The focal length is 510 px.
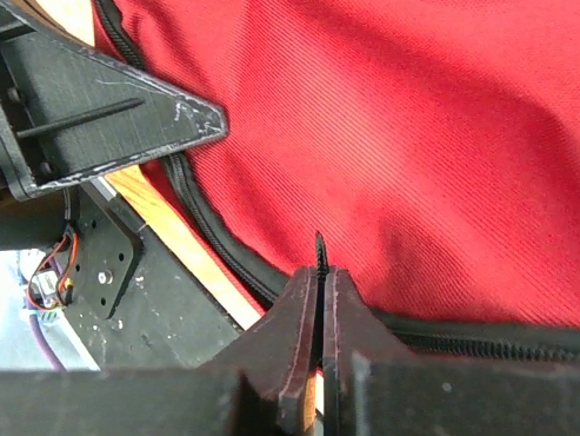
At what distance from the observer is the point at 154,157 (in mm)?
216

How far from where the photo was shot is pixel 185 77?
8.50 inches

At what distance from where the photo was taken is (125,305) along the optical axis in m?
0.368

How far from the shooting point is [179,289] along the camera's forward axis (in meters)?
0.336

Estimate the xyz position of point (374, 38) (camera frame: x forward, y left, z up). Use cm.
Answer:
(19.8, -3.4, 7.1)

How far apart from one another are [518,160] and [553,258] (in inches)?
1.43

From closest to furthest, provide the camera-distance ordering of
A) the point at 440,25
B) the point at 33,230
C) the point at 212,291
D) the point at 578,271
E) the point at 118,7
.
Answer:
the point at 578,271, the point at 440,25, the point at 118,7, the point at 212,291, the point at 33,230

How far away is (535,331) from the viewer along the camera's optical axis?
162 millimetres

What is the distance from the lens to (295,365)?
8.0cm

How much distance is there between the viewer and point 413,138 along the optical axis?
0.181 m

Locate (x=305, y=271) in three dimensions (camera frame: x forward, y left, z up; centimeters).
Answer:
(14.3, -0.5, -1.5)

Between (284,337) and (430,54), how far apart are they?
0.467ft

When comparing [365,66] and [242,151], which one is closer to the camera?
[365,66]

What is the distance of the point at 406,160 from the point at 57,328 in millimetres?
355

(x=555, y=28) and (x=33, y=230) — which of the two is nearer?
(x=555, y=28)

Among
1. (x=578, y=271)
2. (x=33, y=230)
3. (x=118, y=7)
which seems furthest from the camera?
(x=33, y=230)

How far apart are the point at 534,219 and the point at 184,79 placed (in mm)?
149

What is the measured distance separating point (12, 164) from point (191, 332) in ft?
0.543

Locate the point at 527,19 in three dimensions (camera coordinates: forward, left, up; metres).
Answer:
(0.179, -0.087, 0.072)

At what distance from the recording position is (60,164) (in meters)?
0.213

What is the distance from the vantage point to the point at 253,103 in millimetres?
214

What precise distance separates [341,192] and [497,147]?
2.33 inches
